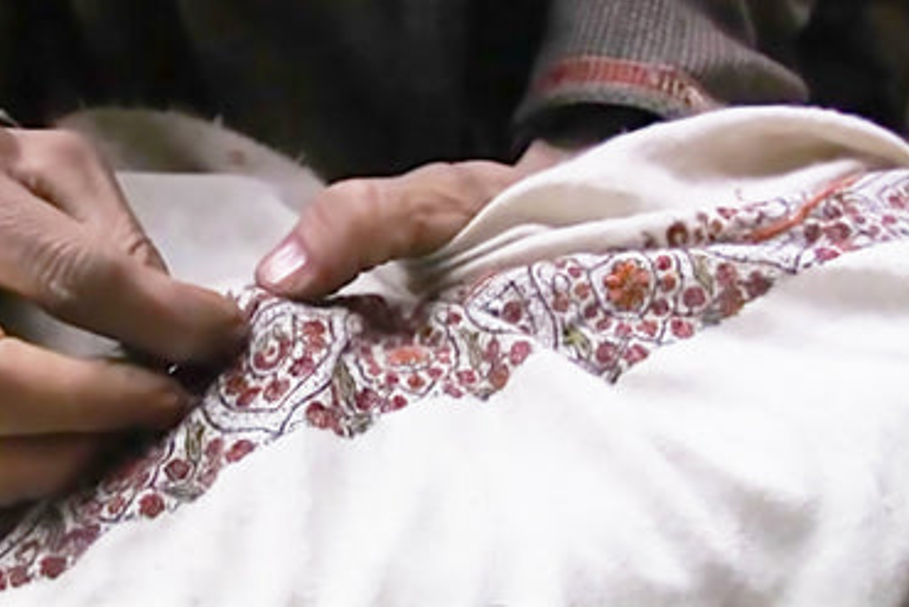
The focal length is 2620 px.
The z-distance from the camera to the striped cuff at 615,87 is 90.7 cm.
